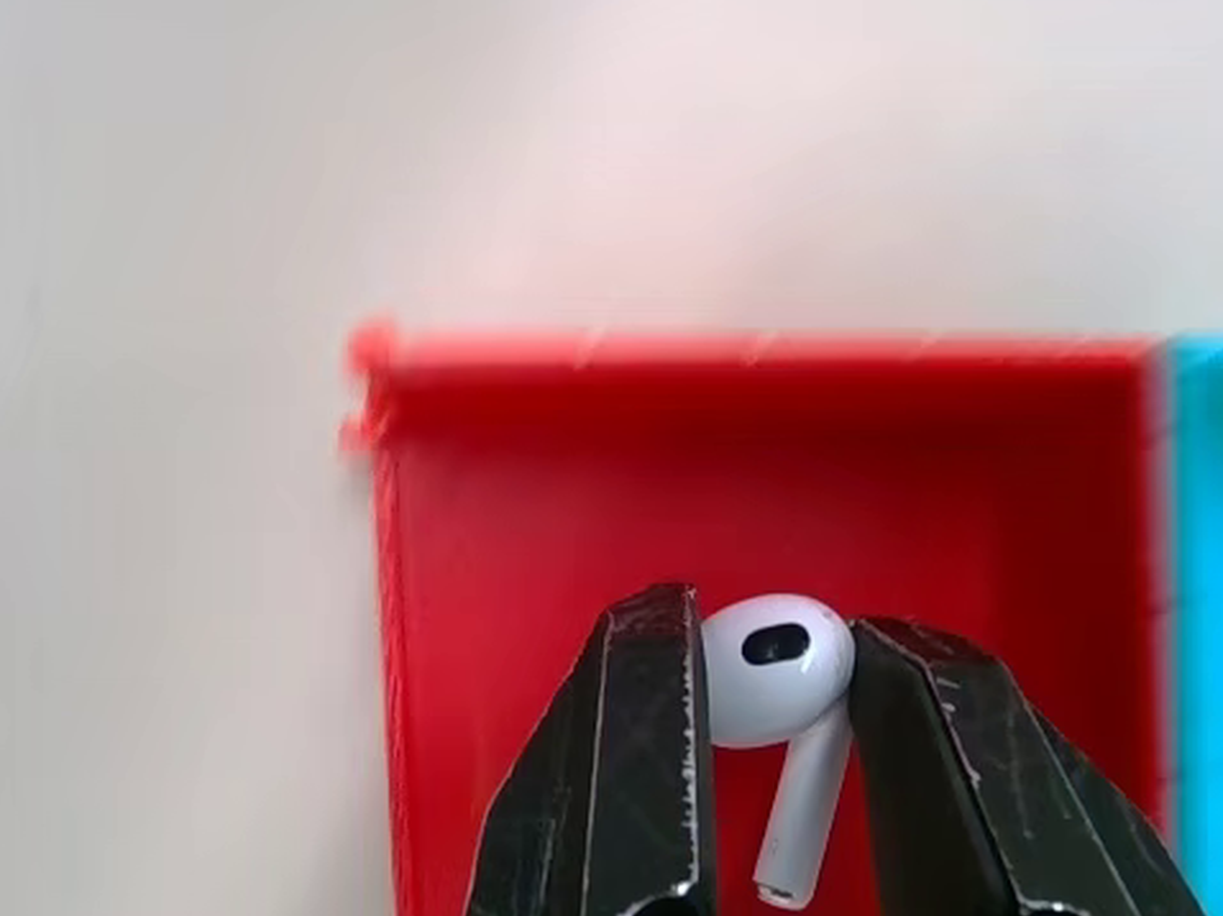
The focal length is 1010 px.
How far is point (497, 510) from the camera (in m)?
0.111
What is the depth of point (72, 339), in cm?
10.6
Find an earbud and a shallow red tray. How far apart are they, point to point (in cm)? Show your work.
Earbud: at (776, 648), depth ≈ 9.4 cm
Shallow red tray: at (497, 507), depth ≈ 11.1 cm
Difference across the image ≈ 3.3 cm
Depth difference = 11.1 - 9.4 = 1.7 cm
Total distance = √(difference across the image² + depth difference²) = √(3.3² + 1.7²) = 3.7 cm
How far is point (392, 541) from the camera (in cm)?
10.9
